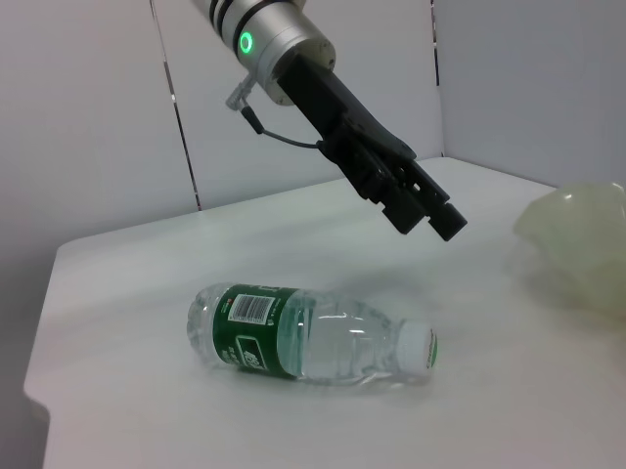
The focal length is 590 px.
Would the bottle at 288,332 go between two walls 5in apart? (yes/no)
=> yes
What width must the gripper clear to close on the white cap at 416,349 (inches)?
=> 1.0in
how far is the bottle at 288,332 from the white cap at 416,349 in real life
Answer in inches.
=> 3.4in
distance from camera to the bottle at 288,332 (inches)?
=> 15.5in
